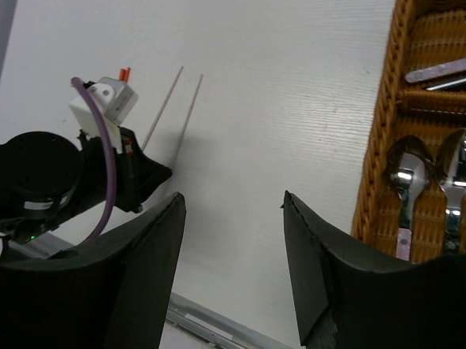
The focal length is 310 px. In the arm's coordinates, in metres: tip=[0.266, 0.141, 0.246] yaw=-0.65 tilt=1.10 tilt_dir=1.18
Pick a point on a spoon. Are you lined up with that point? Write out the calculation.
Spoon: at (461, 159)
Going straight down, the gripper lands at: (329, 207)
Gap right in the image ~ 0.127 m
Gap up in the image ~ 0.044 m
Image right, in the arm's axes = (cos(yaw), sin(yaw)) = (cos(-0.65), sin(-0.65)) = (0.796, -0.605)
Image up, in the arm's axes = (-sin(yaw), cos(yaw)) = (0.605, 0.796)
Move = gap right * image right + gap up * image up = 0.127 * (0.796, -0.605) + 0.044 * (0.605, 0.796) = (0.128, -0.042) m
Goal = tip + move = (0.266, 0.141) + (0.128, -0.042) = (0.394, 0.099) m
Distance to move = sqrt(0.128**2 + (-0.042)**2) = 0.135 m
Lined up (within 0.02 m)? 0.135 >= 0.02, so no
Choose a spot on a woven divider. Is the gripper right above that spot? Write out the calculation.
Woven divider: at (445, 18)
Going straight down, the gripper lands at: (329, 207)
Gap right in the image ~ 0.128 m
Gap up in the image ~ 0.195 m
Image right, in the arm's axes = (cos(yaw), sin(yaw)) = (cos(-0.65), sin(-0.65)) = (0.796, -0.605)
Image up, in the arm's axes = (-sin(yaw), cos(yaw)) = (0.605, 0.796)
Move = gap right * image right + gap up * image up = 0.128 * (0.796, -0.605) + 0.195 * (0.605, 0.796) = (0.220, 0.078) m
Goal = tip + move = (0.266, 0.141) + (0.220, 0.078) = (0.486, 0.219) m
Distance to move = sqrt(0.220**2 + 0.078**2) = 0.233 m
Lined up (within 0.02 m)? 0.233 >= 0.02, so no
